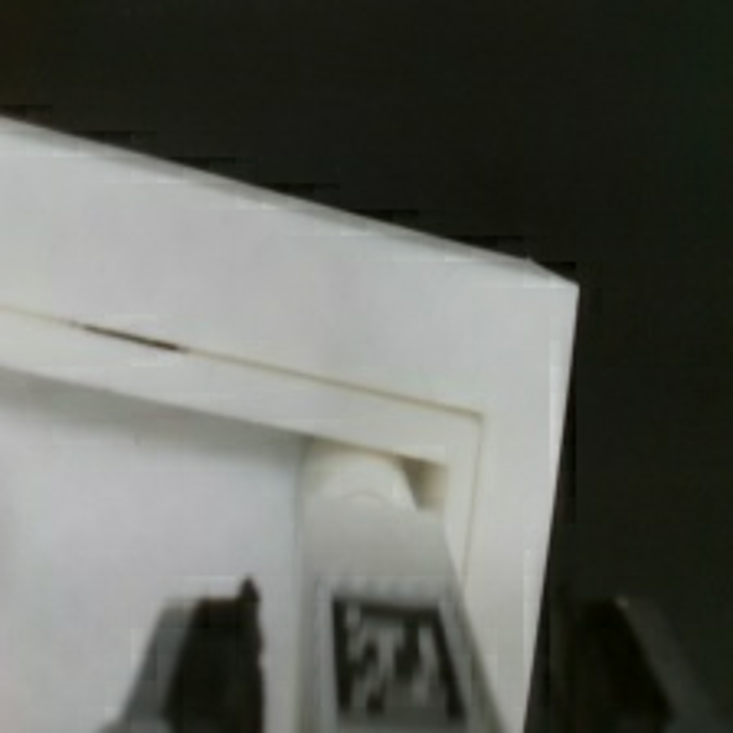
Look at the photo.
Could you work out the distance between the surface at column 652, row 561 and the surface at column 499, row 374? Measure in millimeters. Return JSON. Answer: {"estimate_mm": 83}
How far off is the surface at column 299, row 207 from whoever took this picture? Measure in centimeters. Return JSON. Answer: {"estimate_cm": 11.6}
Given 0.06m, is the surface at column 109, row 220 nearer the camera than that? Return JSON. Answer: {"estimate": false}
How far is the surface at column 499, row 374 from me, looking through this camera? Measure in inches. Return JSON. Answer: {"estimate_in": 4.8}
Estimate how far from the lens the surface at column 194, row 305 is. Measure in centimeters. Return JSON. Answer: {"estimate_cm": 11.2}
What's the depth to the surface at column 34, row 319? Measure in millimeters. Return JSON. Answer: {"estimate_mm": 108}
